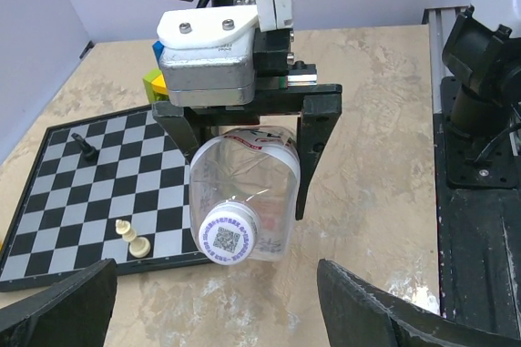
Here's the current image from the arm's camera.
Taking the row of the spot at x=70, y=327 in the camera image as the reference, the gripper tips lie above it.
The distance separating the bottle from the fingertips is 8.5 centimeters.
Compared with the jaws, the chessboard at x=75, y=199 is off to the left.
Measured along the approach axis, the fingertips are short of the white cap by 3.0 centimeters.
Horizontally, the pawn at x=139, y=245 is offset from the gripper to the left.
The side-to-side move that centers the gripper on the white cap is 0.5 centimeters to the right.
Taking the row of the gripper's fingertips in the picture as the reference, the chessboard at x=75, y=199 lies above it.
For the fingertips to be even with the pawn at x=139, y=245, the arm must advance 17.2 centimeters.
